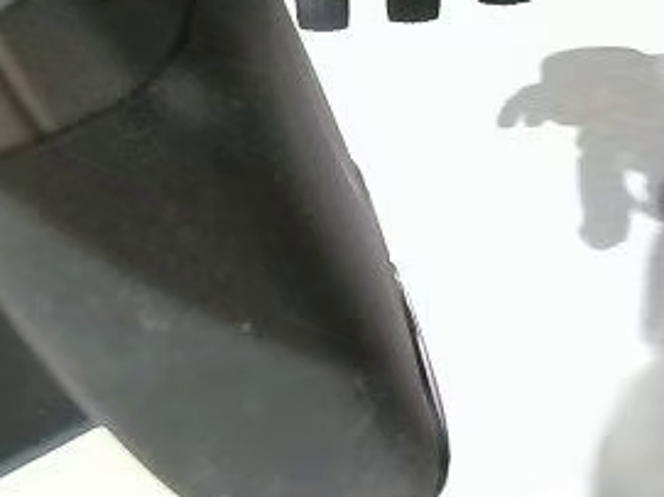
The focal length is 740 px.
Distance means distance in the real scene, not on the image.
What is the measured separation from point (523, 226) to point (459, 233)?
6.2 cm

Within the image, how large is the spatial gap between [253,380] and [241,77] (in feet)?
0.104

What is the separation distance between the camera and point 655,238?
1.915 ft

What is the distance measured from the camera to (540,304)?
25.44 inches

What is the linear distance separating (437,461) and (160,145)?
5.7 centimetres

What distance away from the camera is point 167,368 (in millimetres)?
72

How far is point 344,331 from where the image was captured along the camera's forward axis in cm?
7.7

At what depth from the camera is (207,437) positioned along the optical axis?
8.0 centimetres

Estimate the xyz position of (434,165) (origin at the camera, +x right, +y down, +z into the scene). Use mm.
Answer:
(95, -78, 677)

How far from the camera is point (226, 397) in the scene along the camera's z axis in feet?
0.250

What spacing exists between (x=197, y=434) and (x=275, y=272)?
0.022 meters

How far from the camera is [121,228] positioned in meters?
0.061

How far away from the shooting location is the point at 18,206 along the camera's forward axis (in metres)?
0.059

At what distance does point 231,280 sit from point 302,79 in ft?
0.062

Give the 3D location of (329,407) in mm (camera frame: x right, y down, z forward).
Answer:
(0, 16, 81)

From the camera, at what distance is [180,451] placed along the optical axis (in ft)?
0.268

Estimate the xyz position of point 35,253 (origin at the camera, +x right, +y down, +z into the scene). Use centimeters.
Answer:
(-2.4, 0.0, 6.3)
